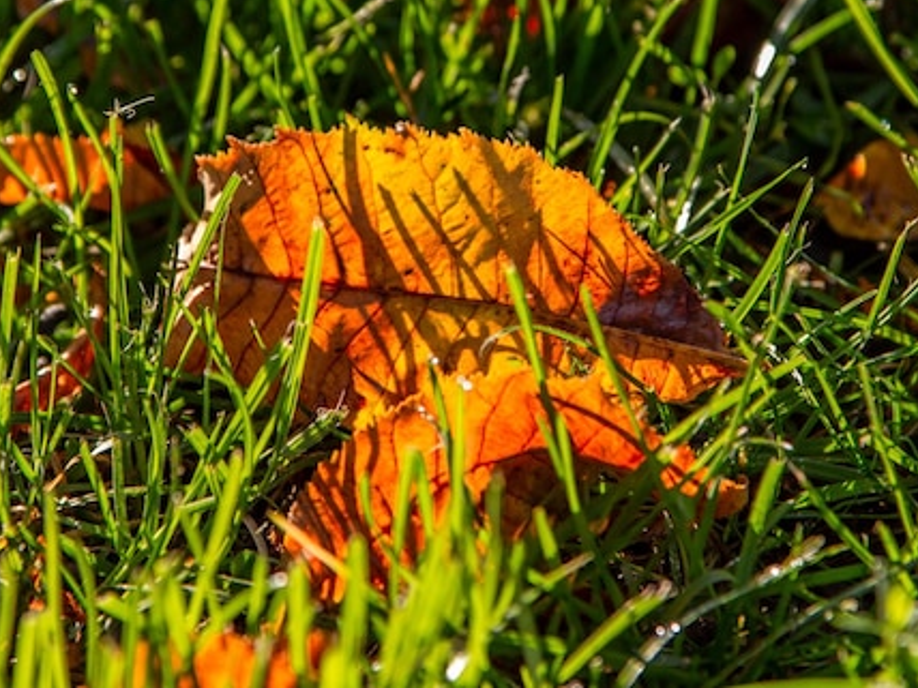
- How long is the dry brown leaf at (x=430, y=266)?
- 0.068 m
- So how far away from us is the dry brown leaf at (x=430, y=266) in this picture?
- 0.322 m
